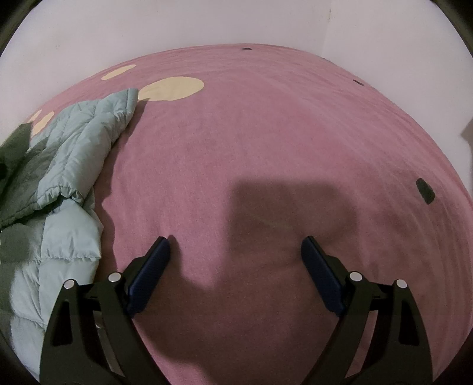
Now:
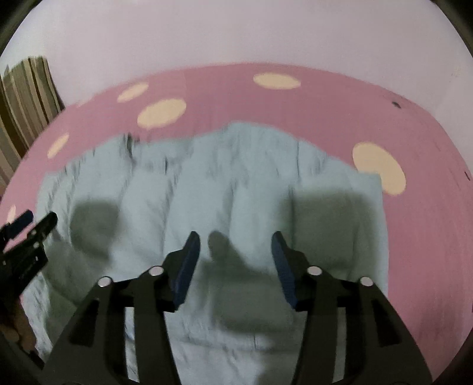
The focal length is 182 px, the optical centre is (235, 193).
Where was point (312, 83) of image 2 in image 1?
[145, 62]
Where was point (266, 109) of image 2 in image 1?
[94, 93]
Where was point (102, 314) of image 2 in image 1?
on the gripper
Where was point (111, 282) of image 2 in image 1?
on the gripper
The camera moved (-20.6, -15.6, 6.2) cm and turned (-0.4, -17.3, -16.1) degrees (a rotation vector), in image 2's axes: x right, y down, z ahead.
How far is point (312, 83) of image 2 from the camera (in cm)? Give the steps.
Same point in image 1: (145, 62)
Lens distortion: too large to triangulate
Estimated depth ≈ 34.3 cm
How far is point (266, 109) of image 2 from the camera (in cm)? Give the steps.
Same point in image 1: (94, 93)
Lens distortion: too large to triangulate
Estimated depth ≈ 28.2 cm
